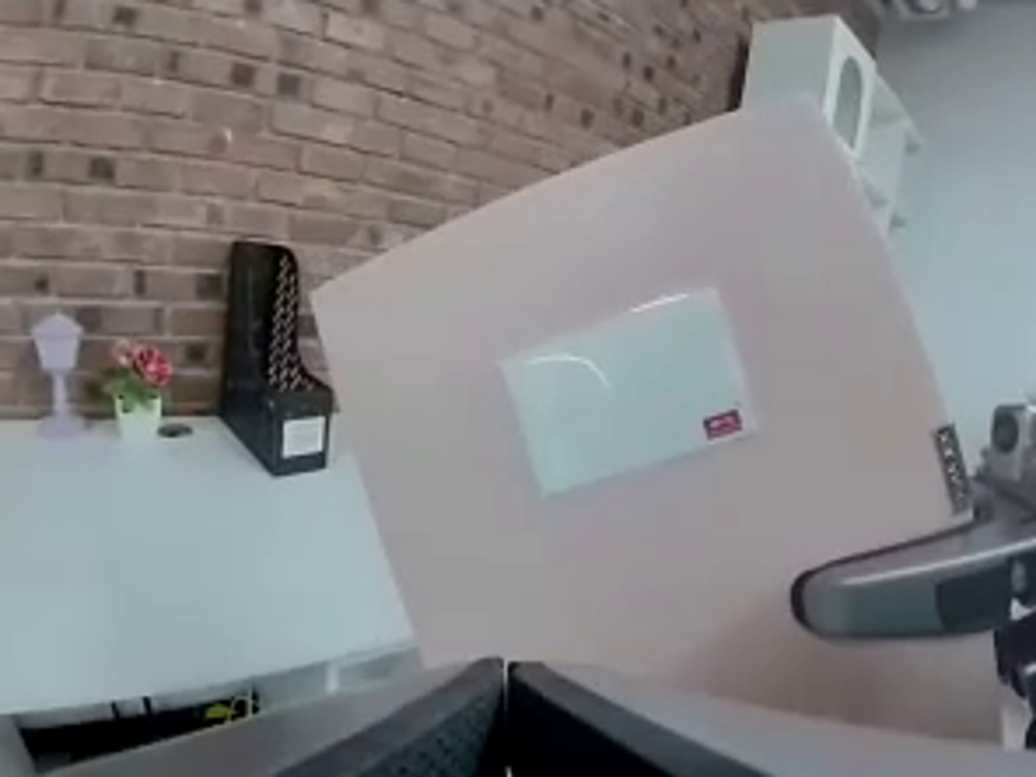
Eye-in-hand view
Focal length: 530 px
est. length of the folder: 0.086 m
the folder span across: 0.056 m
